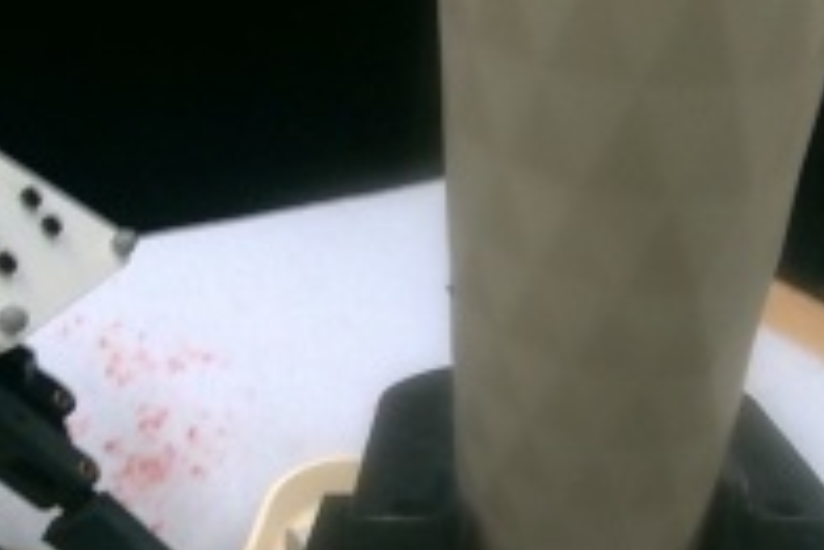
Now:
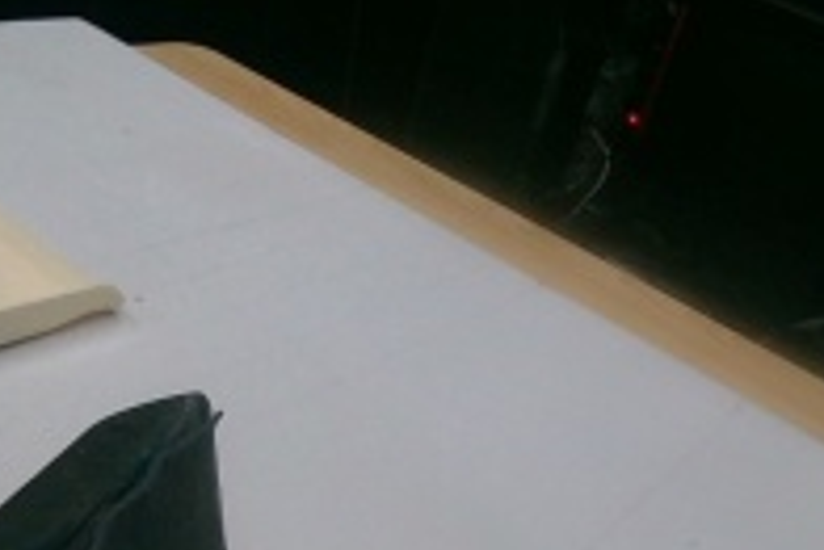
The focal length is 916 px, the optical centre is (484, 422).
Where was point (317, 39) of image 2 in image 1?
hidden
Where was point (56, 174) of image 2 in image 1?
hidden
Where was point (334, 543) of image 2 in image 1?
out of view
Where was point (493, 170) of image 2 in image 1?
[805, 263]
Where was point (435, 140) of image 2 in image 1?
hidden
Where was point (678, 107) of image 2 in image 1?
out of view
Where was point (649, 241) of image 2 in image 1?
out of view
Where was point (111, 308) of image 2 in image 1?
hidden
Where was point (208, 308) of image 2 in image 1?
hidden
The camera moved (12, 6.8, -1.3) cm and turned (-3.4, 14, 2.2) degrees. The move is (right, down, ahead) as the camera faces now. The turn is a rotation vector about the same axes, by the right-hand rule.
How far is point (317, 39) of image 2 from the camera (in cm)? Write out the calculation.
Same point in image 1: hidden, so can't triangulate
Depth: about 151.1 cm
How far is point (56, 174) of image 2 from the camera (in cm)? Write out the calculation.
Same point in image 1: hidden, so can't triangulate
Depth: about 43.8 cm
